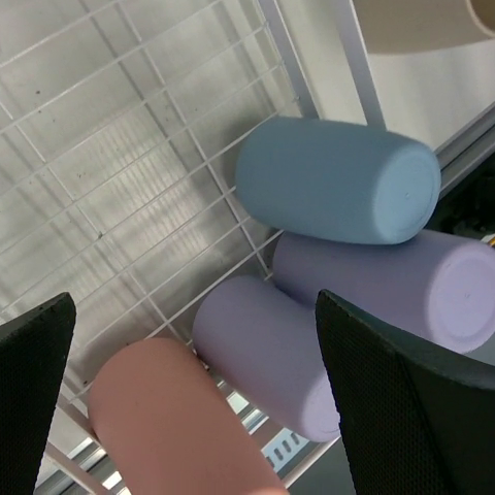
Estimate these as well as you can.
Would you say the blue cup is left or right of the gripper? right
How much farther forward along the approach axis is the blue cup than the fingertips (mm)? Leave out the unit. 82
Quick one: fingertip distance to the dish rack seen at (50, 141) (mm)? Leave out the unit. 159
